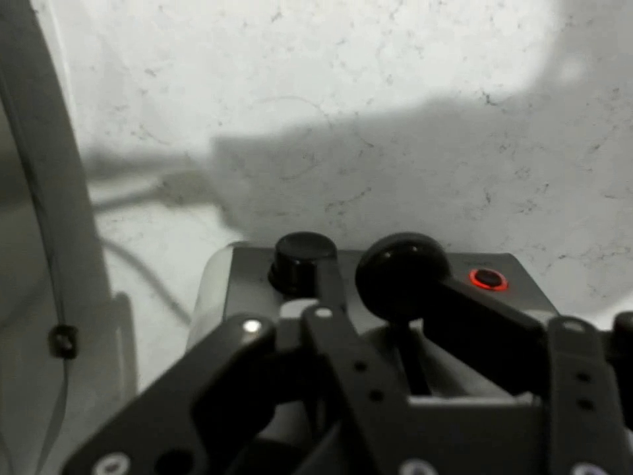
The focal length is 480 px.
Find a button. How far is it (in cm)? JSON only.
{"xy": [489, 279], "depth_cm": 20.3}
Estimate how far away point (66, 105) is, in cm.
21.0
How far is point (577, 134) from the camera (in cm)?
22.5
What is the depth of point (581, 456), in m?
0.072
